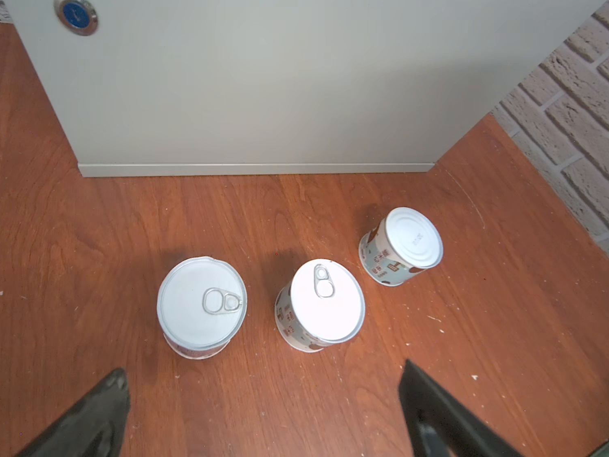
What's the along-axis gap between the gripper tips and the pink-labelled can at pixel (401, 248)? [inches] The pink-labelled can at pixel (401, 248) lies ahead of the gripper tips, along the gripper axis, by 8.1 inches.
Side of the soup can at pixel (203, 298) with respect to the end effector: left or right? Relative to the end effector, the soup can at pixel (203, 298) falls on the left.
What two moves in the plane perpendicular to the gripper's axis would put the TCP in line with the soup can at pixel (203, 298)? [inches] Aligning the claw with the soup can at pixel (203, 298) in the gripper's frame takes 2.0 inches left and 2.9 inches down.
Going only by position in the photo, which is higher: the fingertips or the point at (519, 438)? The fingertips are higher in the photo.
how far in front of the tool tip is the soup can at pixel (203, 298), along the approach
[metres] To be level with the soup can at pixel (203, 298), the gripper must still advance 0.124 metres.
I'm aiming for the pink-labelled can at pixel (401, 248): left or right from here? In the photo, the pink-labelled can at pixel (401, 248) is found to the right of the gripper.
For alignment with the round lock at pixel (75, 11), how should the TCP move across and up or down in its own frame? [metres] The sideways and vertical offset from the gripper's axis to the round lock at pixel (75, 11) is 0.131 metres left and 0.126 metres up.
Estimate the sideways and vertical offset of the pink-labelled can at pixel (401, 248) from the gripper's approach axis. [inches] The sideways and vertical offset from the gripper's axis to the pink-labelled can at pixel (401, 248) is 6.3 inches right and 3.1 inches down.
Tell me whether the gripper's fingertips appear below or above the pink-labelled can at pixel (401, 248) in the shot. In the shot, the gripper's fingertips are below the pink-labelled can at pixel (401, 248).
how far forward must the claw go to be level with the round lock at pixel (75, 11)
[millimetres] For the fingertips to be even with the round lock at pixel (75, 11), the arm must advance 175 millimetres.
